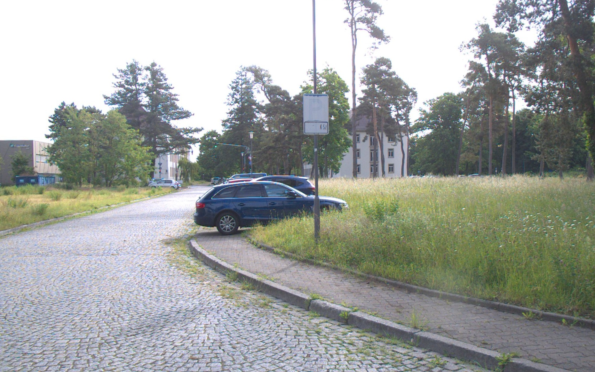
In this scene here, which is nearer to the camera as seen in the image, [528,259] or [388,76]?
[528,259]

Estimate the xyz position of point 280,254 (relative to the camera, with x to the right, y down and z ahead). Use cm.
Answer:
(-33, 127, 1011)

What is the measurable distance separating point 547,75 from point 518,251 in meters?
24.8

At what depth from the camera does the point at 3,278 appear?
834 cm

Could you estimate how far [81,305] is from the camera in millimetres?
6442

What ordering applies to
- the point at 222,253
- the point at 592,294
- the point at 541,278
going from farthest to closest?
the point at 222,253
the point at 541,278
the point at 592,294

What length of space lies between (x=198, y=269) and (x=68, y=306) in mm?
3106

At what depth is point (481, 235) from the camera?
773 cm

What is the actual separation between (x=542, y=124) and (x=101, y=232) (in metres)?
25.0

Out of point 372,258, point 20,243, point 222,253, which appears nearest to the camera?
point 372,258

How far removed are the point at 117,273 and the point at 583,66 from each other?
1080 inches

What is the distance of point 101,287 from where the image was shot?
7661 mm

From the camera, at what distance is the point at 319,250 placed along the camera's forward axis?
9224mm

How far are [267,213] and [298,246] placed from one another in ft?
16.4

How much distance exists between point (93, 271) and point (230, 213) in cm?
613

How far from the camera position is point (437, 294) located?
655 centimetres

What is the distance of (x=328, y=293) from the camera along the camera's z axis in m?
6.84

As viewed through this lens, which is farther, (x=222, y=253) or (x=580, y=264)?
(x=222, y=253)

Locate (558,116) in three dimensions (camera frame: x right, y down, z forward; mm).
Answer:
(14870, -3811, 29221)

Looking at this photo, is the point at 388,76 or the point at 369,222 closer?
the point at 369,222

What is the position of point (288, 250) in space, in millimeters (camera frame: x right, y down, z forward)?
(-179, 1199, 10032)

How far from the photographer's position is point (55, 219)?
71.2 feet

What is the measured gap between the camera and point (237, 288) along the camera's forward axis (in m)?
7.58
